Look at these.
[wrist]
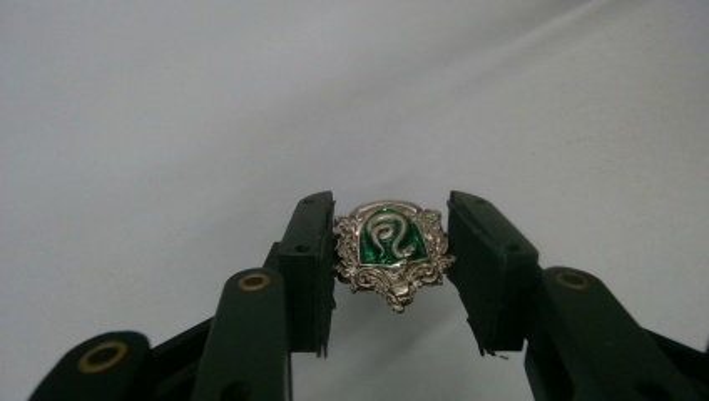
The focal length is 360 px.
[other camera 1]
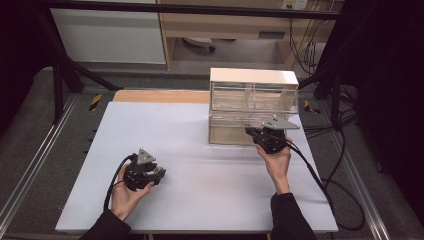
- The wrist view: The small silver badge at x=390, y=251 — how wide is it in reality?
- 28 millimetres
